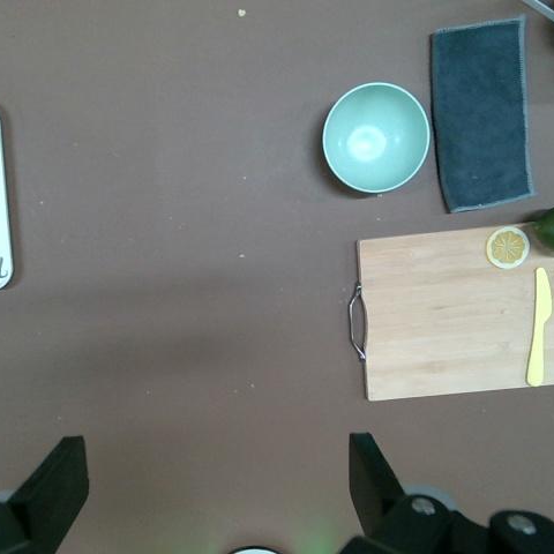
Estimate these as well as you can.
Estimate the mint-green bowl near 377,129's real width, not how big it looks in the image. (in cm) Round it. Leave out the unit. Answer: 13
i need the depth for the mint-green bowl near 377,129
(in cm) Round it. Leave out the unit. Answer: 59
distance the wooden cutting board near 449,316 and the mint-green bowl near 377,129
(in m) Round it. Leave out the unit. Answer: 0.28
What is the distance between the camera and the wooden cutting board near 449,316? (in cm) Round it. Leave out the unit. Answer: 63
